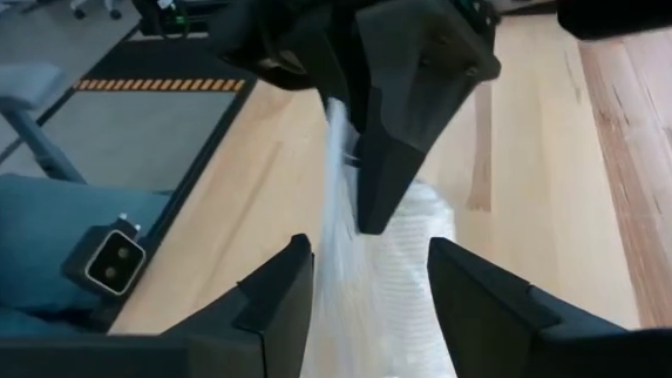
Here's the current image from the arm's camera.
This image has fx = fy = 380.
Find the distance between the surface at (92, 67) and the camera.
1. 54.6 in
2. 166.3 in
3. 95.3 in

3

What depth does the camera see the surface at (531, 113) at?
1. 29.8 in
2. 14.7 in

2

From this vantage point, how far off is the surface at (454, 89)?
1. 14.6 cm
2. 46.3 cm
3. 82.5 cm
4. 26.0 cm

1

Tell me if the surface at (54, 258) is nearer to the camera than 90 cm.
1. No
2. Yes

2

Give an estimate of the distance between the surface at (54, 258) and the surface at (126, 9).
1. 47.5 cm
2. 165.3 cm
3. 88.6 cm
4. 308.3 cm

4

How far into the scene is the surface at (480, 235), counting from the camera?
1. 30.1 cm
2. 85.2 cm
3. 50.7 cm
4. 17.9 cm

1

